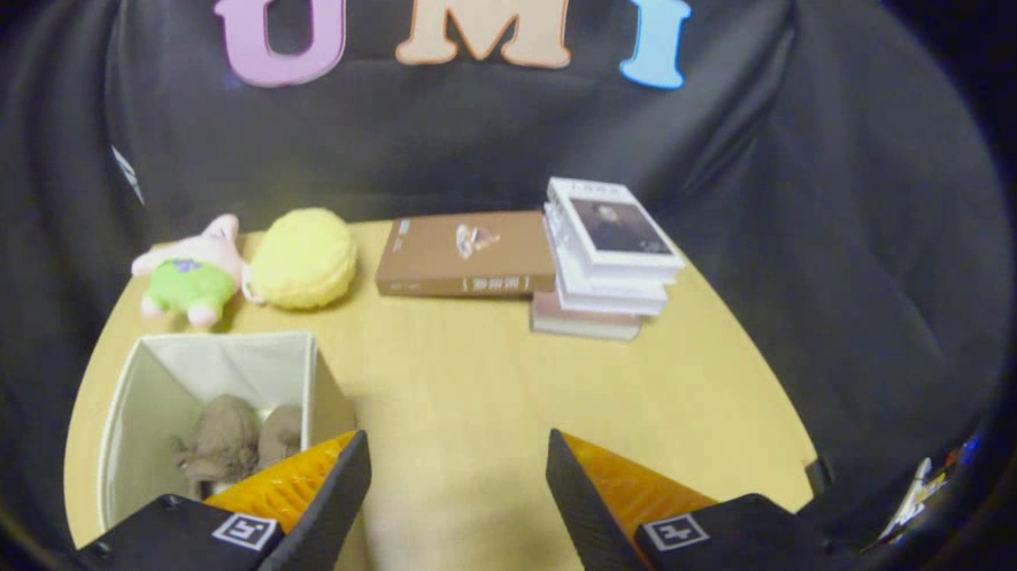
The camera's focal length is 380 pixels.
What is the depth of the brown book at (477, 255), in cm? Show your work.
Real span ~ 26.1 cm
Opposite edges: (382, 259), (551, 252)
Span in pixels = sqrt((551 - 382)**2 + (259 - 252)**2) = 169 px
Distance = focal length * real span / span in pixels = 380 * 26.1 / 169 = 58.7 cm
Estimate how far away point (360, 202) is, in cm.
85.2
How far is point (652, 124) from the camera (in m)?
0.73
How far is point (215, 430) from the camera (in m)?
0.32
